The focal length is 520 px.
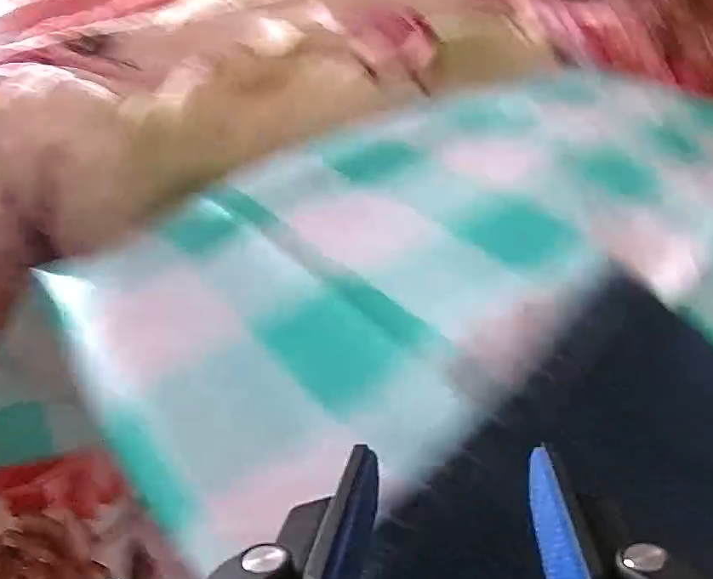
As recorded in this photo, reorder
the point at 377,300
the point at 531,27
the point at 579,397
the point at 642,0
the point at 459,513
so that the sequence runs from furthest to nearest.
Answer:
the point at 642,0 > the point at 531,27 > the point at 377,300 > the point at 579,397 > the point at 459,513

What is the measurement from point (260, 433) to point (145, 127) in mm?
283

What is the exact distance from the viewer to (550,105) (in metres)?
0.40

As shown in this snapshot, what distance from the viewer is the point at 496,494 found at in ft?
0.47

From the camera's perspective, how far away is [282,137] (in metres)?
0.42

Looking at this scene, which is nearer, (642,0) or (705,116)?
(705,116)

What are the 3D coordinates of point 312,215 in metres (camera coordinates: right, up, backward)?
(-0.024, 0.039, -0.277)

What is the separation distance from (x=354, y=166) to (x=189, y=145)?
14.8cm

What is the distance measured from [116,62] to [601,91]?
0.49 metres

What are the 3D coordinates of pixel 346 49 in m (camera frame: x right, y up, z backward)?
(-0.018, 0.236, -0.478)

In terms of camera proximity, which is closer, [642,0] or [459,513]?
[459,513]

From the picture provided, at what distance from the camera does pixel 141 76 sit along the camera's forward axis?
47.4 cm

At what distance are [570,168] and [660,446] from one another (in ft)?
0.72

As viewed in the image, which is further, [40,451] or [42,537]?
[40,451]

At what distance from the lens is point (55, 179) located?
12.83 inches

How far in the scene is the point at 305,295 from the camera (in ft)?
0.74

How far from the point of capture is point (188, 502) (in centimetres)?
15.7

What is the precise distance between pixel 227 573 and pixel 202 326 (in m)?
0.15

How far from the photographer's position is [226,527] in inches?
5.91

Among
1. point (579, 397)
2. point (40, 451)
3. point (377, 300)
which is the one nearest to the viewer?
point (579, 397)

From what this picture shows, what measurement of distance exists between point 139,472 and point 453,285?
15.3 centimetres

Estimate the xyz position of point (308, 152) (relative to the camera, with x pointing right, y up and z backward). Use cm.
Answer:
(-3.4, 9.2, -34.6)

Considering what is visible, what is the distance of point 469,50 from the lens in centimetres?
48.7
